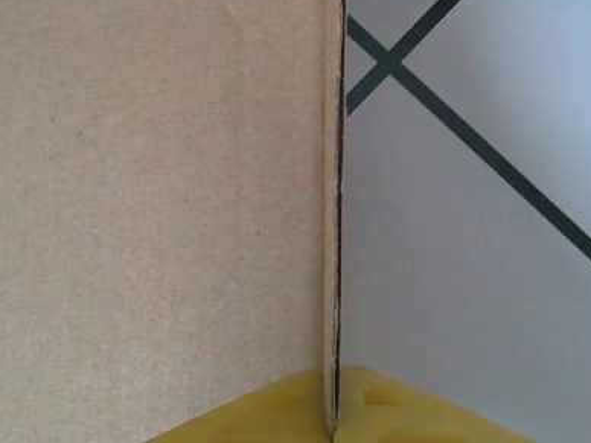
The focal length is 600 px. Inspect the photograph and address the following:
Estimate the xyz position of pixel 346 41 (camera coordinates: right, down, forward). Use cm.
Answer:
(1.2, -4.3, 14.1)

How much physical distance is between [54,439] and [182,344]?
34mm

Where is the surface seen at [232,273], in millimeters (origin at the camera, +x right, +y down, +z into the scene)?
(-13, 11, 131)

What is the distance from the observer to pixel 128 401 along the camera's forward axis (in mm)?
132

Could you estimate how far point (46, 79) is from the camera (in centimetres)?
13.2

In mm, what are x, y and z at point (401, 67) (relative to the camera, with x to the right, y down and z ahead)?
(25, -37, 142)

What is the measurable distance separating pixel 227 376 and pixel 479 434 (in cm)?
7.2

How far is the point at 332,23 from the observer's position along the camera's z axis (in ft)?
0.431

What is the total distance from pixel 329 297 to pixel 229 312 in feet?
0.072

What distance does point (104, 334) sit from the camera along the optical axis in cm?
13.2

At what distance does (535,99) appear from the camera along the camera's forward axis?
5.56 inches

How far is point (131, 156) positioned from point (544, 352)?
0.104 metres

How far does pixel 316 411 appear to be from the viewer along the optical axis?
77 millimetres

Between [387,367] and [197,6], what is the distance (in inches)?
3.61

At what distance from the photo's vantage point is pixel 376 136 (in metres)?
0.141

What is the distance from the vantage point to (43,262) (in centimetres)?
13.2

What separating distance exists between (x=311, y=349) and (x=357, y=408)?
53mm

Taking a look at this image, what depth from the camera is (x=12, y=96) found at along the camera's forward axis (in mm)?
132
